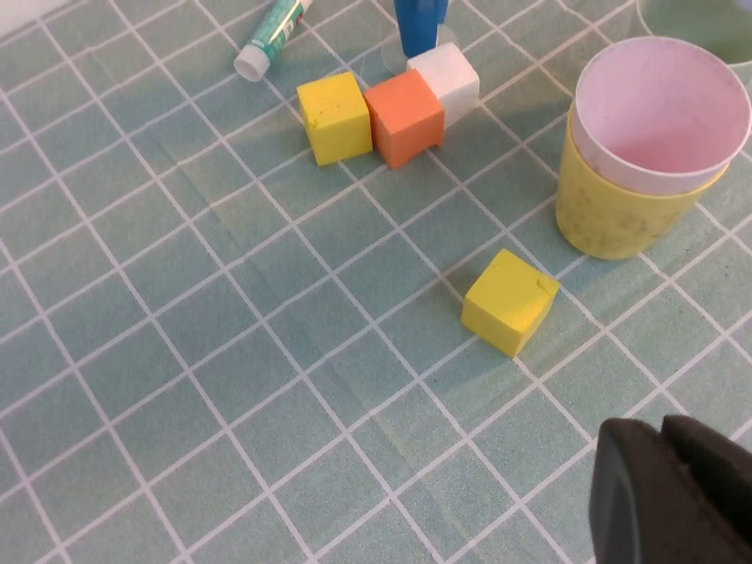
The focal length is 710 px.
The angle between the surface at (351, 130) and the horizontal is 90 deg.
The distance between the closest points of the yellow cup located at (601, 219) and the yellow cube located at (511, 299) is 3.1 centimetres.
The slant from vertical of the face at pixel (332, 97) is 89 deg.
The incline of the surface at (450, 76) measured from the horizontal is 6 deg.
